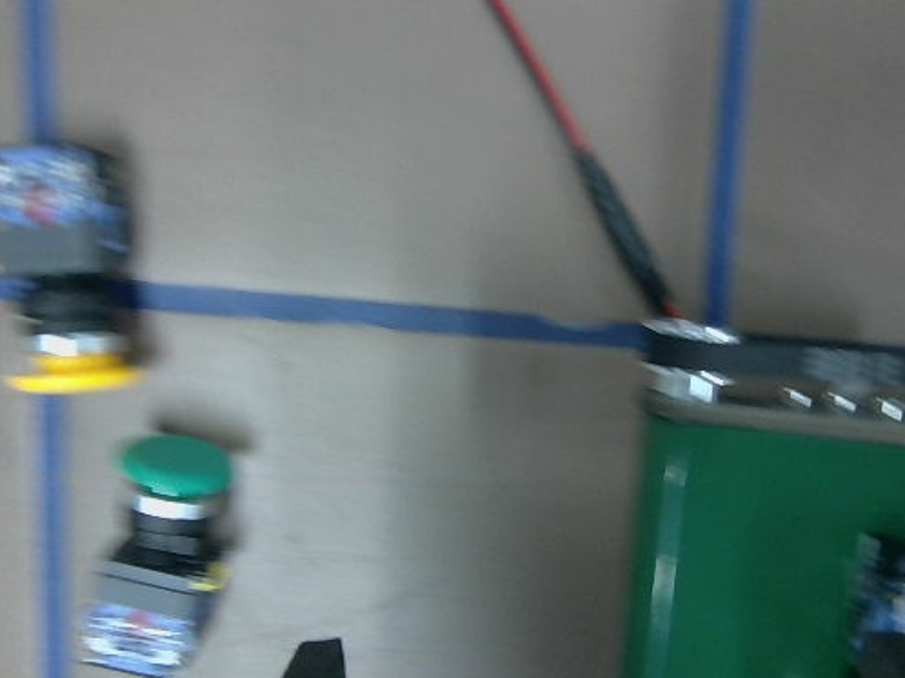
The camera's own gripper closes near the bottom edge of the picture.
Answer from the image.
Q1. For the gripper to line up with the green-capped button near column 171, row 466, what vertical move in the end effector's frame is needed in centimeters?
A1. 0.6 cm up

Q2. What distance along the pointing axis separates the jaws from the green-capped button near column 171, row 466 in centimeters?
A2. 12.2 cm

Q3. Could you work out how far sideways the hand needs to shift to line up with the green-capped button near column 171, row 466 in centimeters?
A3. 13.3 cm to the left

